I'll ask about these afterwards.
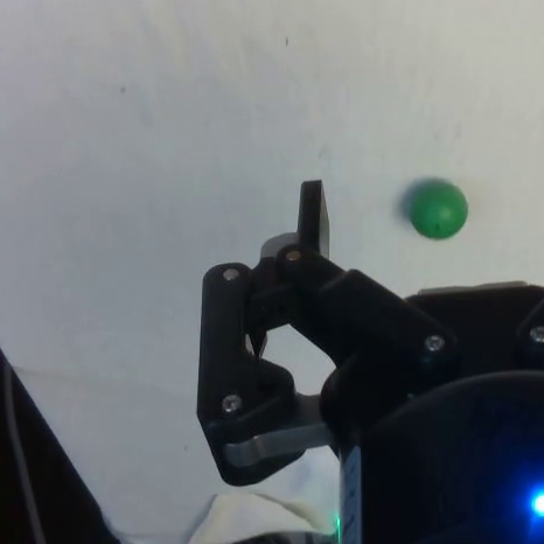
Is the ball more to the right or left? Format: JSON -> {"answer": "right"}
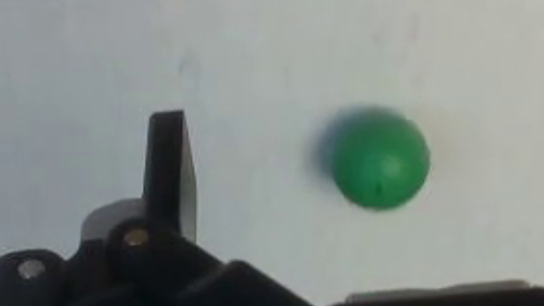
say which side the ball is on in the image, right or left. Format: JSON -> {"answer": "right"}
